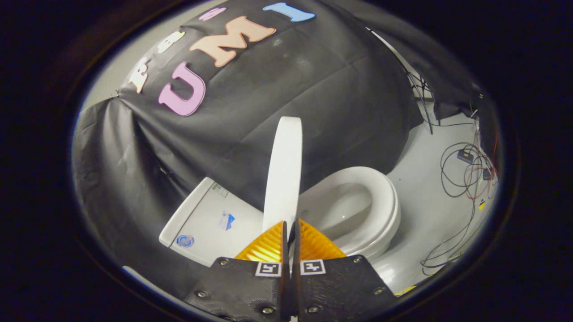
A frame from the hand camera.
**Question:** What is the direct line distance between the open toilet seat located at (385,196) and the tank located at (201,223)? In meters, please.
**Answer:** ~0.490 meters.

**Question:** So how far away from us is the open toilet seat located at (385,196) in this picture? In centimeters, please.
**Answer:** ~28.7 centimeters.

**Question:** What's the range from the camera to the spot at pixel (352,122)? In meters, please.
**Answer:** ~0.628 meters.

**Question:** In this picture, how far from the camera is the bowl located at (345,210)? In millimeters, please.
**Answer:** ~448 millimeters.

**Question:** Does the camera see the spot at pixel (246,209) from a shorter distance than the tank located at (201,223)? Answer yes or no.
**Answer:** No.

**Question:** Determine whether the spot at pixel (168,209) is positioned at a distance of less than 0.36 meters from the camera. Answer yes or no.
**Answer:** No.

